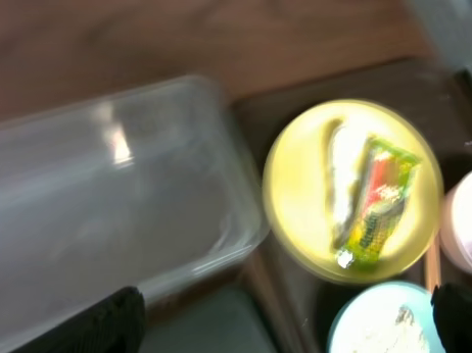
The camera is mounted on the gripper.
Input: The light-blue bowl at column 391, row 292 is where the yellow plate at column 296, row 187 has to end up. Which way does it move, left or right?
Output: right
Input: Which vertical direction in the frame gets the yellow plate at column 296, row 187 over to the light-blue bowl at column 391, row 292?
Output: down
